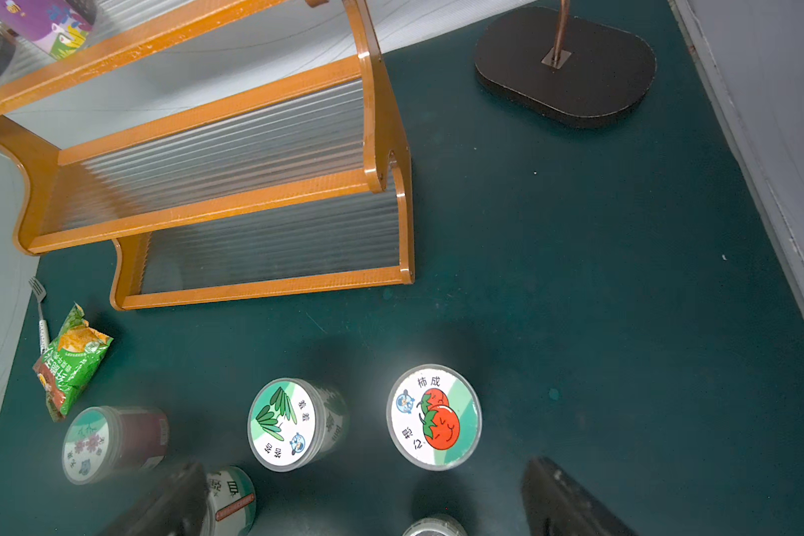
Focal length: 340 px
How much further along its pointing direction must the tool tip go to reach the level of the tomato lid located at (x=435, y=417)? Round it.
approx. 16 cm

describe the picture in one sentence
A view from above of a dark green surface with an orange-framed shelf, several round containers with illustrated lids, a green snack packet, a fork and a black rounded base.

Measure the sideways offset of the tomato lid located at (x=435, y=417) from the jaws. Round it.
right: 7 cm

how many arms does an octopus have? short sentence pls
An octopus has eight arms.

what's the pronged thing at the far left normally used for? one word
Eating

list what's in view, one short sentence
There's an orange-framed shelf, some lidded containers, a green packet, a fork and a black base with a thin post.

